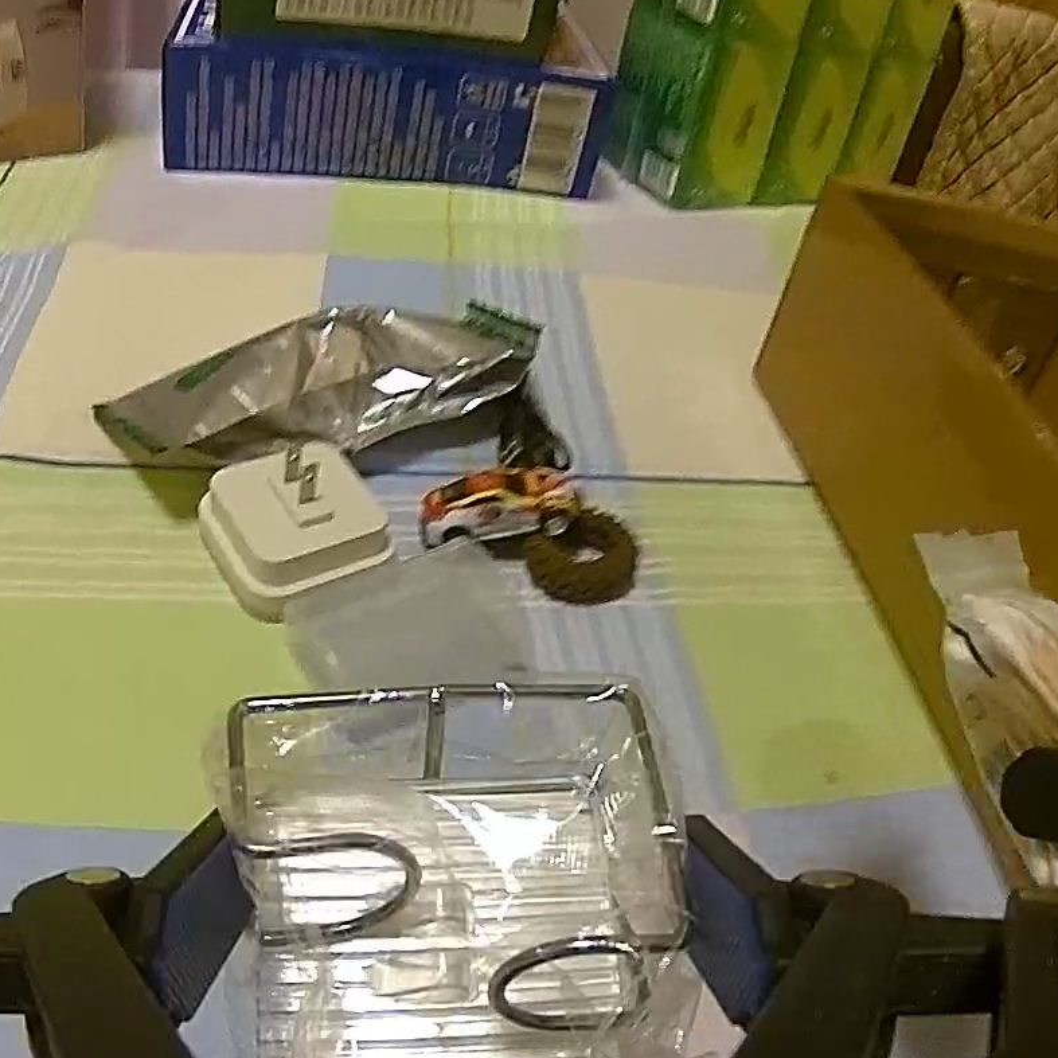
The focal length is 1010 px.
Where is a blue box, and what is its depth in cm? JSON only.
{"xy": [385, 109], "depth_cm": 56.7}
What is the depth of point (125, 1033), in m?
0.070
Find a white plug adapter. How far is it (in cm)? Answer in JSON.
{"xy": [297, 533], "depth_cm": 36.5}
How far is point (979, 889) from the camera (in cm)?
33.4
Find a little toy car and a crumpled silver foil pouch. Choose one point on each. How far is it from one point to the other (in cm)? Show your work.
Little toy car: pixel (499, 508), depth ≈ 39.4 cm
Crumpled silver foil pouch: pixel (331, 385), depth ≈ 41.6 cm
Gap in the image plane ≈ 8.9 cm
Depth gap = 41.6 − 39.4 = 2.2 cm
Distance = √(gap in the image plane² + depth gap²) = √(8.9² + 2.2²) = 9.2 cm
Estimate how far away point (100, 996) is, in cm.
7.5
